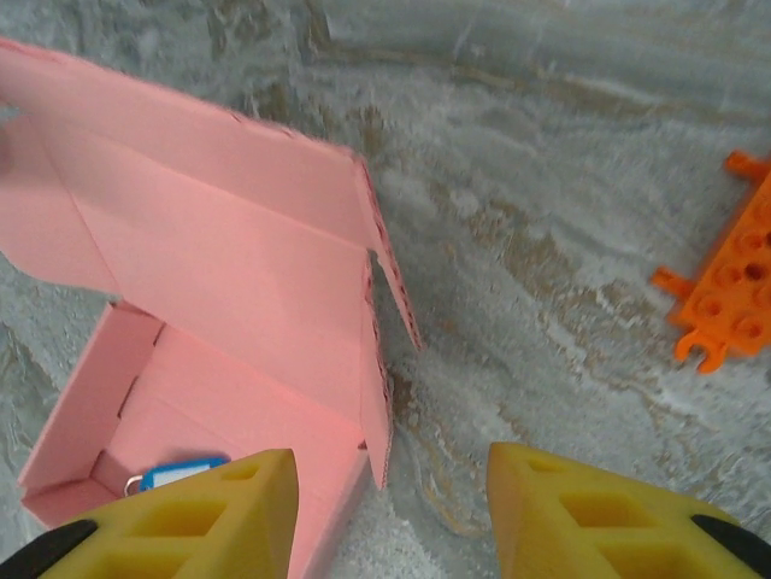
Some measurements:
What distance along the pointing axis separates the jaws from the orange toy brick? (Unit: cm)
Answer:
About 10 cm
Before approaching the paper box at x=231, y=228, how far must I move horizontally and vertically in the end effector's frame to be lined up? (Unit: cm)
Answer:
Left 5 cm / up 3 cm
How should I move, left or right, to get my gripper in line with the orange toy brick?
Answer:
Right
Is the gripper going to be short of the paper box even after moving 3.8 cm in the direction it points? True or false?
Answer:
True
